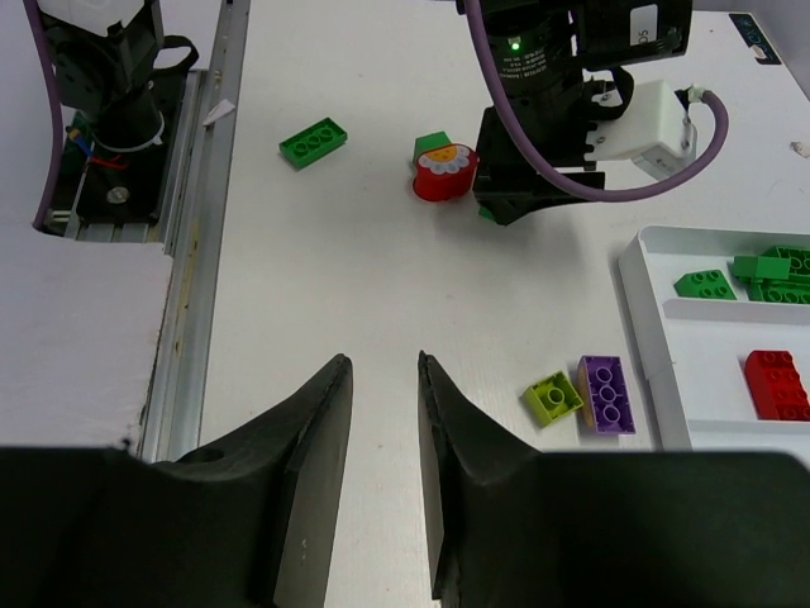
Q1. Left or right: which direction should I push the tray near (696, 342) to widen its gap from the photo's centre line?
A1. Right

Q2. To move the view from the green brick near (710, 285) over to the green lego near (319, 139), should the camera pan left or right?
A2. Left

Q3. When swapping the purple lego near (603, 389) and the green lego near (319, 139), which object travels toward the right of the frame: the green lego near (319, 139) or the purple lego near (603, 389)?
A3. The green lego

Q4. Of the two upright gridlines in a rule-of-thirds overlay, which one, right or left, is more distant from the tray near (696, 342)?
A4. Left

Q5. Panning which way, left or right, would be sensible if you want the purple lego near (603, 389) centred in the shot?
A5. Right

